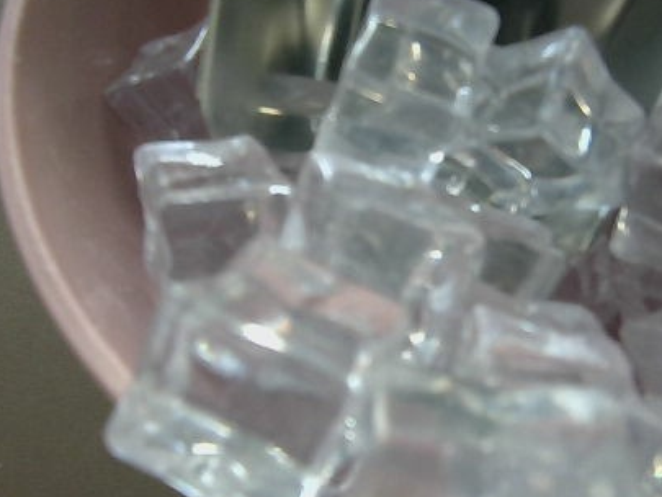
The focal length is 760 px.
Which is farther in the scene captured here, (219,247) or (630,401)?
(219,247)

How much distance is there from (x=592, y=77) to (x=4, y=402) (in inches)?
6.50

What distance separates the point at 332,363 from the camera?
0.104m

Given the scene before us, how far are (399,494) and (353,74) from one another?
8.5 centimetres

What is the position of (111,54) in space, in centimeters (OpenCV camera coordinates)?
(-4.6, -4.0, 16.3)

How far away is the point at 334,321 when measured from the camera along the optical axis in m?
0.109

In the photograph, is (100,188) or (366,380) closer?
(366,380)

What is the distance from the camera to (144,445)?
0.343ft

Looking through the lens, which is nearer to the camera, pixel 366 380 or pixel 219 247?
pixel 366 380

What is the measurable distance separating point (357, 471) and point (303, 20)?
0.102 metres

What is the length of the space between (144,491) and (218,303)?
0.100 m

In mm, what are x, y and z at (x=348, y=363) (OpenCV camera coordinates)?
(2, 16, 104)

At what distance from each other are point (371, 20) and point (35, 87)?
63mm

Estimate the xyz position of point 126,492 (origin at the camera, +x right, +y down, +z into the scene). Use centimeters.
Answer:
(-5.0, 6.0, 19.1)

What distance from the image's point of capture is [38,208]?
0.417 ft

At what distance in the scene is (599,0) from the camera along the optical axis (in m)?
0.154

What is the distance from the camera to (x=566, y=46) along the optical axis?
145mm

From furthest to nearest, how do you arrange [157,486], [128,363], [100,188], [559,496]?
[157,486] > [100,188] > [128,363] > [559,496]

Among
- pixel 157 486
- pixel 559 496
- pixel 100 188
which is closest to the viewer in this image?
pixel 559 496

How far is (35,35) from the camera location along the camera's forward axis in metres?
0.144

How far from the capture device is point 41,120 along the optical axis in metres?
0.140

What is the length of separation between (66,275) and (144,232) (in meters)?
0.029

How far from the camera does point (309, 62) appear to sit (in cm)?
16.4
